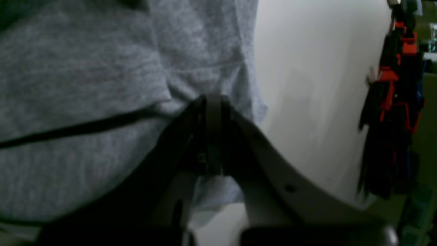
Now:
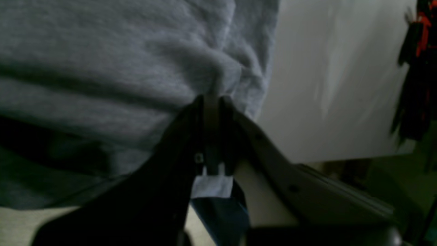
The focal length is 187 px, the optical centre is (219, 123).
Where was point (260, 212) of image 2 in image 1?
on the gripper
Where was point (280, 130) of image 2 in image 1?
out of view
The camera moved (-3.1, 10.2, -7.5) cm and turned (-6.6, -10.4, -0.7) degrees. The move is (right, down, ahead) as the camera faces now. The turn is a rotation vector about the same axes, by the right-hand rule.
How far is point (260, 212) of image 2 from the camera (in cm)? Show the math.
Match in image 1: it moves with the camera, so can't triangulate
Depth by eye ≈ 7.2 cm
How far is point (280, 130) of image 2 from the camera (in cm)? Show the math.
Match in image 1: out of view, so can't triangulate
Depth by eye ≈ 26.2 cm
